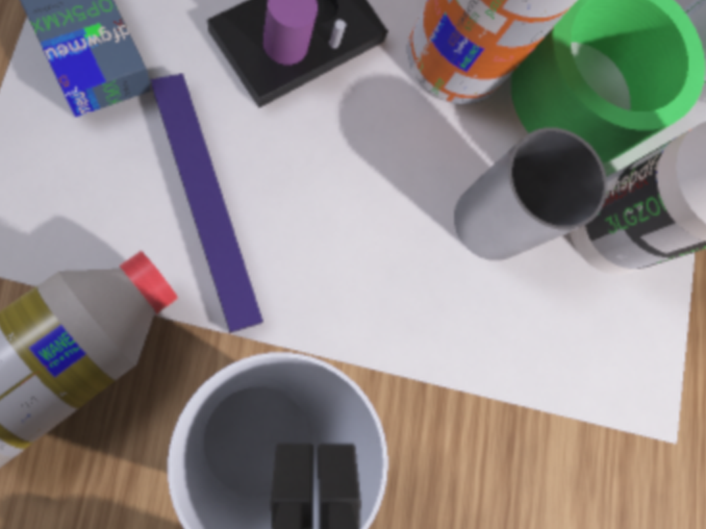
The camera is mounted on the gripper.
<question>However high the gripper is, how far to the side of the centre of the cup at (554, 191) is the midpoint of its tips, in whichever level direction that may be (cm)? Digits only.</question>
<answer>19</answer>
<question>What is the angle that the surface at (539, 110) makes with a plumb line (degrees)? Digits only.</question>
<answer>0</answer>
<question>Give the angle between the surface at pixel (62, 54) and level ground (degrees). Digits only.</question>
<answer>0</answer>
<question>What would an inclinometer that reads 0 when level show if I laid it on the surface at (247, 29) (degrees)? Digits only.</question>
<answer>0</answer>
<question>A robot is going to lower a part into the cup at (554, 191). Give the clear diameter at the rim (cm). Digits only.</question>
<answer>5</answer>
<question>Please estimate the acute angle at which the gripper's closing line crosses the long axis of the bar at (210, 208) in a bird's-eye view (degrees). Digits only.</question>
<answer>71</answer>
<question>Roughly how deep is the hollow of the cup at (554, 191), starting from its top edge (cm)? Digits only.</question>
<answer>7</answer>
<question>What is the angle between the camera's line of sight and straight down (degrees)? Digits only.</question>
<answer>19</answer>
